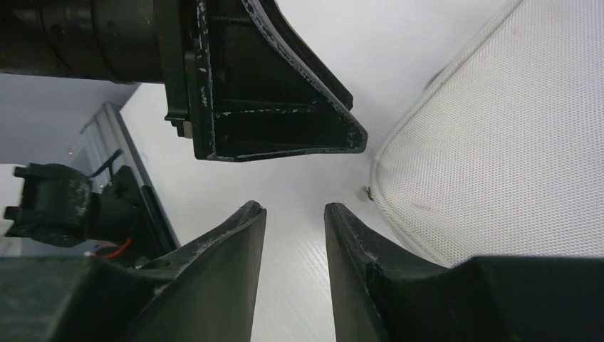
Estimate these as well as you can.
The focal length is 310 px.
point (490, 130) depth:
25 centimeters.
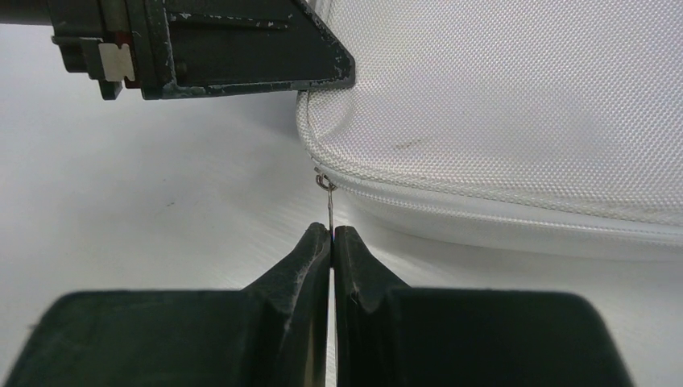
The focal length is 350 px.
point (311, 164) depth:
23 centimeters.
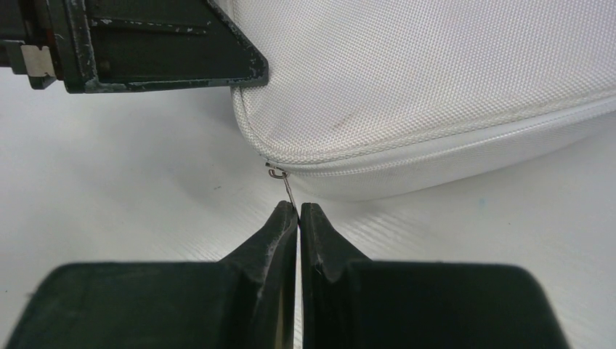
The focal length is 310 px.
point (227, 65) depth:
14 centimeters.
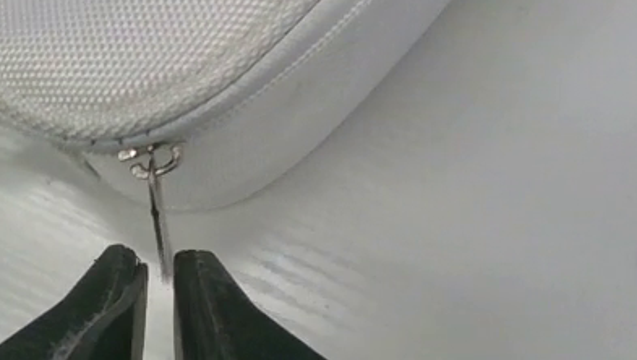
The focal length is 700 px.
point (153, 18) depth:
13 centimeters.
